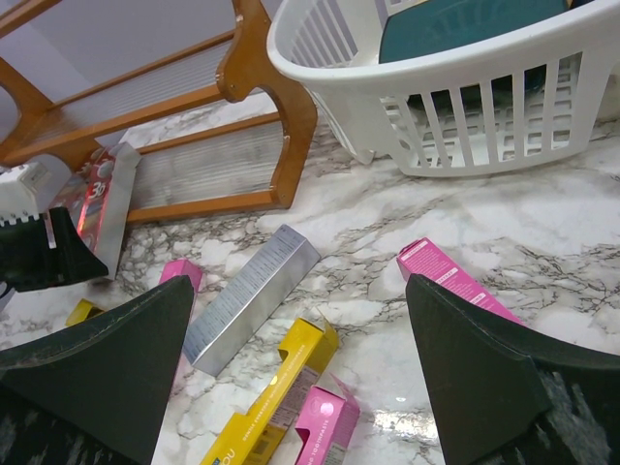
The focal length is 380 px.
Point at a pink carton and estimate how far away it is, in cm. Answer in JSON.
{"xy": [327, 417], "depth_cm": 28.2}
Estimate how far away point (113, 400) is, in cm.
9.1
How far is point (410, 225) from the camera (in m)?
0.393
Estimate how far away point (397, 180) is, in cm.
43.5
